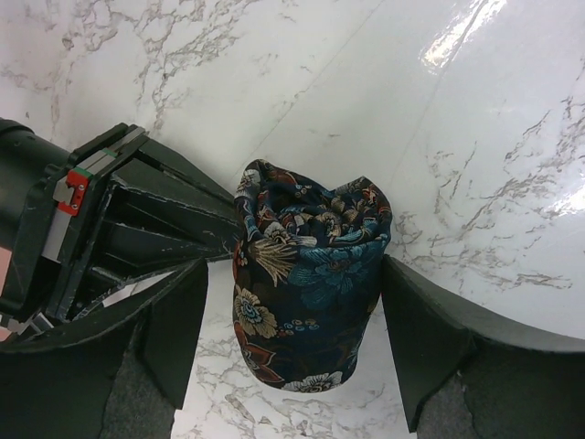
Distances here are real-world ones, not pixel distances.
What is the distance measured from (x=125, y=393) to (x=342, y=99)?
145 mm

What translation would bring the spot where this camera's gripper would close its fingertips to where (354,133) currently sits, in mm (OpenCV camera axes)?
(29, -60, 22)

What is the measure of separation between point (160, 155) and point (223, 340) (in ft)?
0.426

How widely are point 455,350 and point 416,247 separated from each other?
0.094 meters

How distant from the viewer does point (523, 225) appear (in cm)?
14.6

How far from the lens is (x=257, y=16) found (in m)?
0.181

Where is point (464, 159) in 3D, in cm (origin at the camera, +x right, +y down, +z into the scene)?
(7.1, -2.6, 15.1)

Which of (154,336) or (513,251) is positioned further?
(513,251)

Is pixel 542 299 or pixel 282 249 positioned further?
pixel 542 299

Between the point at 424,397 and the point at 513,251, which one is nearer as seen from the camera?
the point at 424,397

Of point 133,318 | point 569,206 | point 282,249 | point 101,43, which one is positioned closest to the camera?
point 133,318

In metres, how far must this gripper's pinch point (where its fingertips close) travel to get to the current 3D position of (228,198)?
0.057

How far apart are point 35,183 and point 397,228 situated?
0.544 ft

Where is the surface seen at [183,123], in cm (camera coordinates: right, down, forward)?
(-7.0, -5.9, 21.7)

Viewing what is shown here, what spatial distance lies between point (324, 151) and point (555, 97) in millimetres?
96

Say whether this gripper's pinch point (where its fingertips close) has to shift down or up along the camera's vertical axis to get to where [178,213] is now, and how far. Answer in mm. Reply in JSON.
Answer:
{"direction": "up", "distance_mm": 22}

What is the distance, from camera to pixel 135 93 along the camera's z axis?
0.231 m

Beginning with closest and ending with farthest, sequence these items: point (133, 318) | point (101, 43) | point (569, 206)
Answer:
point (133, 318) < point (569, 206) < point (101, 43)

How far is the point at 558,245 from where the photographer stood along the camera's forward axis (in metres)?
0.142

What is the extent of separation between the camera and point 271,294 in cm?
12.0

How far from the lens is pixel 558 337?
0.231 ft

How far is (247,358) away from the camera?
141mm

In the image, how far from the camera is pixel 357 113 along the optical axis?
168 mm

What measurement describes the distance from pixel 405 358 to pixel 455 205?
0.074m

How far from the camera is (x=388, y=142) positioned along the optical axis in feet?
0.539

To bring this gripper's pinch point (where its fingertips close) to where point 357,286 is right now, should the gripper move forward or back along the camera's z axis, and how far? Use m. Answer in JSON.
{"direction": "back", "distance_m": 0.025}

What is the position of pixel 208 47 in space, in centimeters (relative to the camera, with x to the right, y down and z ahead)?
(-4.9, -9.7, 19.8)
